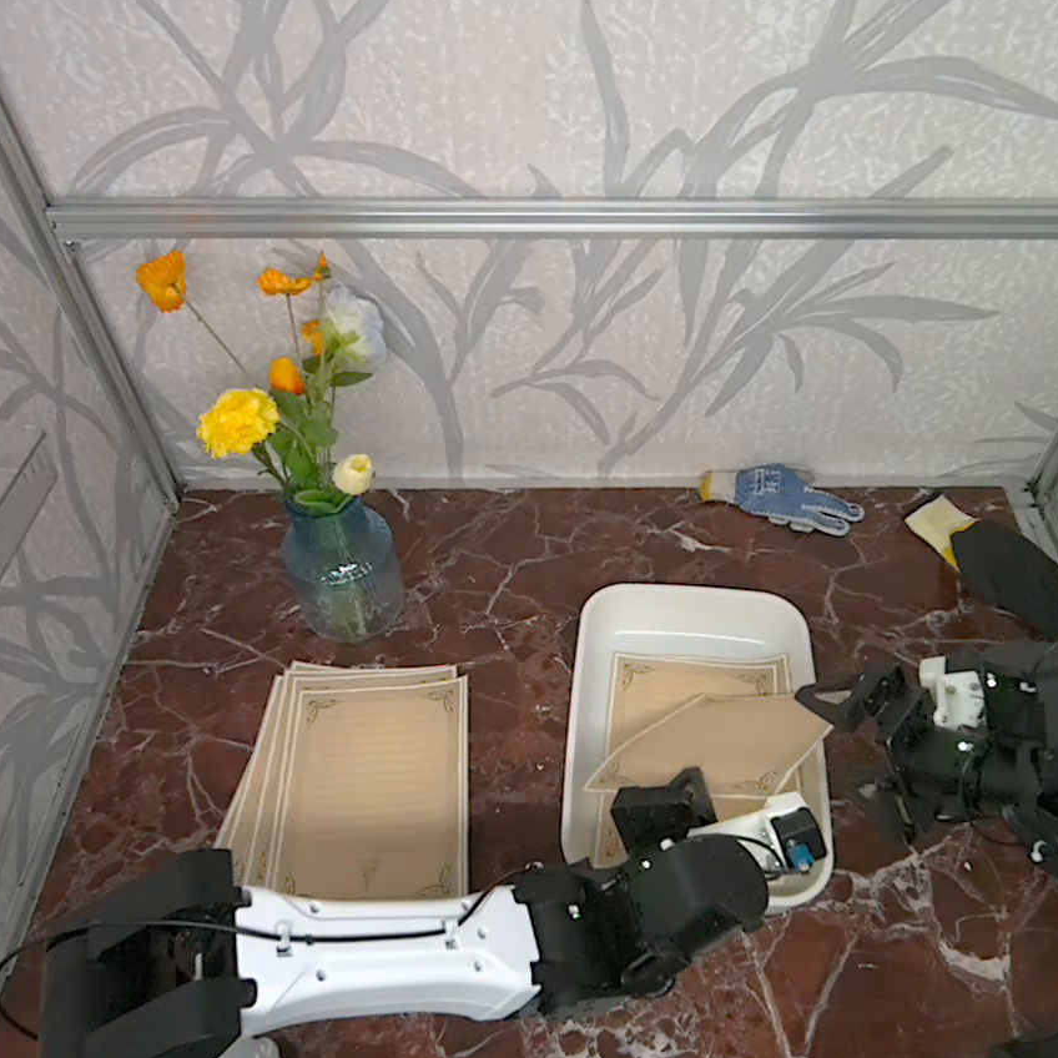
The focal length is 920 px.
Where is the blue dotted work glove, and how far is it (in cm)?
(766, 490), 120.3 cm
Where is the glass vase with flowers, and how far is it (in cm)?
(346, 574), 99.7 cm
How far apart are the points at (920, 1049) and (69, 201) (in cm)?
116.0
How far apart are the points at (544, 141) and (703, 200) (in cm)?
17.6
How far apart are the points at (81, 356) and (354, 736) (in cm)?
54.6
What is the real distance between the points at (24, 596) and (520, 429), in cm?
60.3
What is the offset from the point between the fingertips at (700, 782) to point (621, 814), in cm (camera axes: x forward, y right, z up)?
-8.8, -7.2, -0.3
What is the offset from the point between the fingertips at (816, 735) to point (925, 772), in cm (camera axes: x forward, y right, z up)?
-10.3, 5.2, -0.9
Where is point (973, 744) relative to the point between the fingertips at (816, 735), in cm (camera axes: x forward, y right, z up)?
-11.9, 8.1, 1.6
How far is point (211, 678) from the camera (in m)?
1.044
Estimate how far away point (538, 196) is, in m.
0.965
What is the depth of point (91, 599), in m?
1.095
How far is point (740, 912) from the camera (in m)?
0.552
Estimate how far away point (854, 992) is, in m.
0.835
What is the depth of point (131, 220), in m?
0.950
